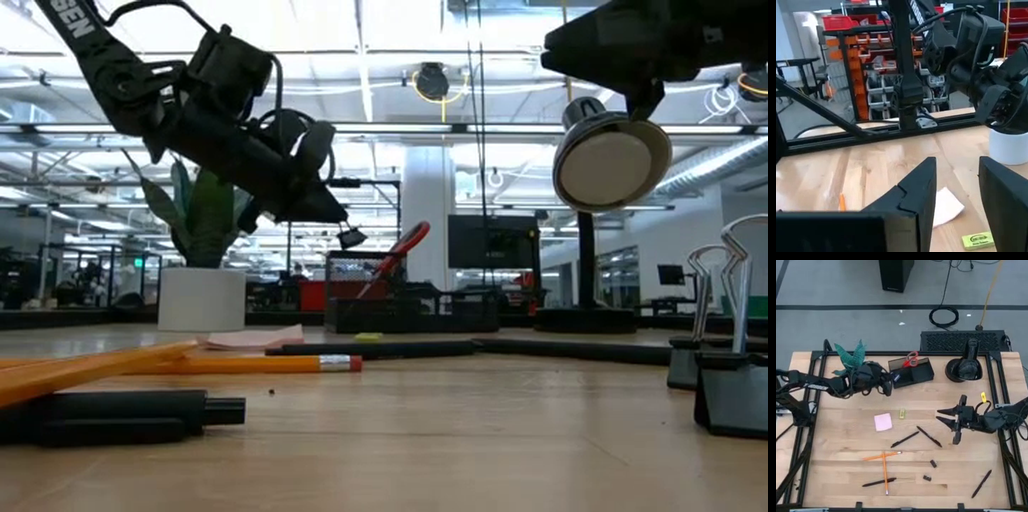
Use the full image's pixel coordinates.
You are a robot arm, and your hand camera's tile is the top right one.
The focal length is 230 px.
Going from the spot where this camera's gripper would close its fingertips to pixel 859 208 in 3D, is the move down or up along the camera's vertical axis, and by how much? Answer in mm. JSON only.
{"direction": "down", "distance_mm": 129}

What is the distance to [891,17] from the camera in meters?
0.561

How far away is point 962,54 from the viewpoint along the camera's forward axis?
364mm

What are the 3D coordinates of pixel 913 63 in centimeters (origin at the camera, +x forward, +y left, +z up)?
(60.2, -3.2, 16.6)

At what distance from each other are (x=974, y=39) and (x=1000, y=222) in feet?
1.056

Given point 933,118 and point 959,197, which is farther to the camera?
point 933,118

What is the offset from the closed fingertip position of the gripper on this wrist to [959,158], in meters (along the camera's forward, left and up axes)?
(0.423, -0.111, -0.059)

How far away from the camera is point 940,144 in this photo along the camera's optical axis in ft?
1.994

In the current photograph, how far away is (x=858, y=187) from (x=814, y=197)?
84 millimetres

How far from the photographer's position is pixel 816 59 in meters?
4.456

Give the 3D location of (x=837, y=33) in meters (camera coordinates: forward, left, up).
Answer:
(2.387, 0.640, 0.928)

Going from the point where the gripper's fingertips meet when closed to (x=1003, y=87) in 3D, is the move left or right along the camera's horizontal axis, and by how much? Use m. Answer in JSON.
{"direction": "right", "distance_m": 0.105}

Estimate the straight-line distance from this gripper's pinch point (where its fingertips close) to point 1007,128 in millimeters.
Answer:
269

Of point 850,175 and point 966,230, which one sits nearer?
point 966,230

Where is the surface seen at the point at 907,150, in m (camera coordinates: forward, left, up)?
(0.600, -0.016, -0.065)

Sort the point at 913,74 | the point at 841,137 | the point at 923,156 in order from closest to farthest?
the point at 923,156 < the point at 913,74 < the point at 841,137

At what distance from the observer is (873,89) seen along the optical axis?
7.271 ft

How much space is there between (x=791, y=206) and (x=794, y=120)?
3.389m

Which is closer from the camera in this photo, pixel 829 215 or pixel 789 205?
pixel 829 215

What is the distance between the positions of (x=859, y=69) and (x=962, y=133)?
6.620 feet

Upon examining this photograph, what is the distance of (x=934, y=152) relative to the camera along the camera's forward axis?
0.575 metres

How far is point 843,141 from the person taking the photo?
668mm

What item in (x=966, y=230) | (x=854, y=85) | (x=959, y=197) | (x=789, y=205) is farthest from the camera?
(x=854, y=85)

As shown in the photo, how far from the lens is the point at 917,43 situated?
2094 millimetres

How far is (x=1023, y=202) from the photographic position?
58 millimetres

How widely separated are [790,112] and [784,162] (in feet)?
11.956

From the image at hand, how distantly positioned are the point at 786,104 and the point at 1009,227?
189.17 inches
